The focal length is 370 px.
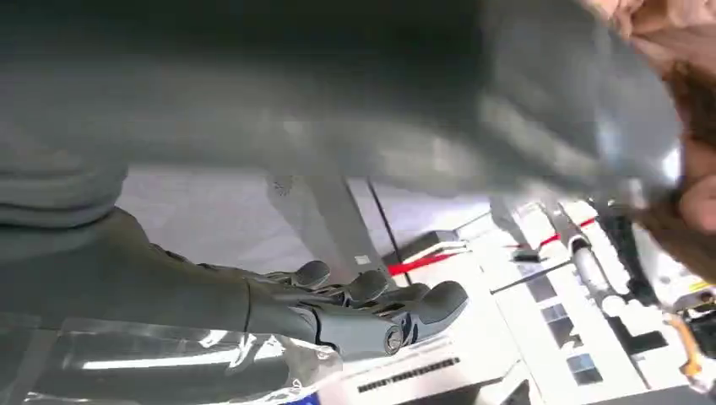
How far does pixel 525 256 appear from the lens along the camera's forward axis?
319.9 cm

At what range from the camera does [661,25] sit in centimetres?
71.7

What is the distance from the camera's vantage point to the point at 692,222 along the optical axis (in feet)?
2.16

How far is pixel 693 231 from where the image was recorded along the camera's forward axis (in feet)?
2.16

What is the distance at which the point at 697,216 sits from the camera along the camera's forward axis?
65.3cm

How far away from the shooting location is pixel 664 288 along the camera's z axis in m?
1.25

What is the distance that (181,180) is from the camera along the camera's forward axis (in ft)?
6.51

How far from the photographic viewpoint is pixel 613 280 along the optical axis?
152.3 centimetres

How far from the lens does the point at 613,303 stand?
58.32 inches
